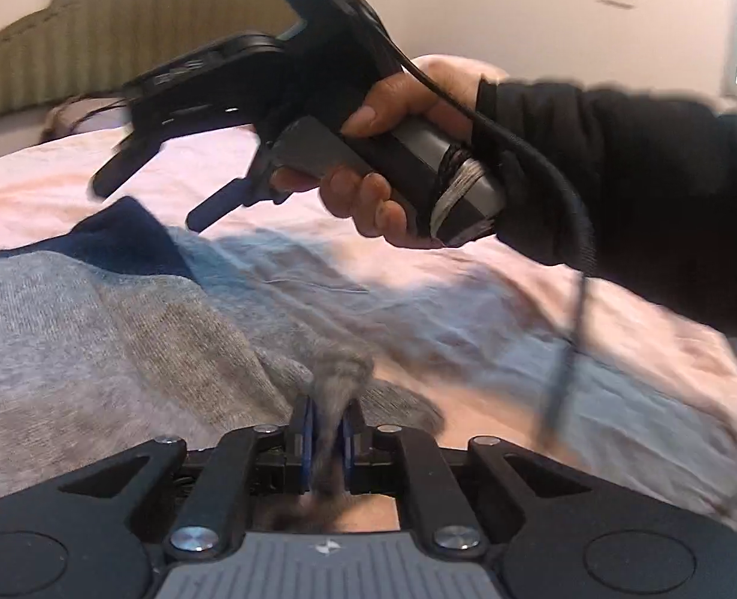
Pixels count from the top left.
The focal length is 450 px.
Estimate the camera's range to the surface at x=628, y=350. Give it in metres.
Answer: 0.248 metres
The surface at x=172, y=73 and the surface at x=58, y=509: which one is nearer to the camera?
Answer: the surface at x=58, y=509
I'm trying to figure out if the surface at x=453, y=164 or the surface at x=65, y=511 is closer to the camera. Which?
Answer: the surface at x=65, y=511
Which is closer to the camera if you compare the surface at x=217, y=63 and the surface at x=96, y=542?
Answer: the surface at x=96, y=542
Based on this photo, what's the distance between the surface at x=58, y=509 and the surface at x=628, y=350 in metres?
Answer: 0.287 metres
